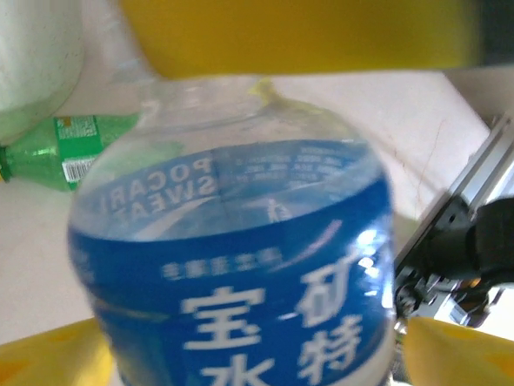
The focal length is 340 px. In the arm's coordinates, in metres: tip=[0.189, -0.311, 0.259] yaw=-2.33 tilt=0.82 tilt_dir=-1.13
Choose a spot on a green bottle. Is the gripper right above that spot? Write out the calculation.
Green bottle: pixel (55, 154)
Spot straight below the gripper: (162, 322)
Gap right in the image ≈ -0.095 m
Gap up in the image ≈ 0.123 m
Image right, in the arm's axes = (cos(yaw), sin(yaw)) = (cos(-2.33), sin(-2.33)) = (-0.688, -0.725)
Image up, in the arm's axes = (-sin(yaw), cos(yaw)) = (0.725, -0.688)
Move = gap right × image right + gap up × image up = -0.095 × (-0.688, -0.725) + 0.123 × (0.725, -0.688) = (0.155, -0.016) m
New position = tip + move = (0.189, -0.311) + (0.155, -0.016) = (0.344, -0.327) m
Distance to move = √(0.155² + (-0.016)²) = 0.156 m
Lined up (within 0.02 m)? 0.156 ≥ 0.02, so no
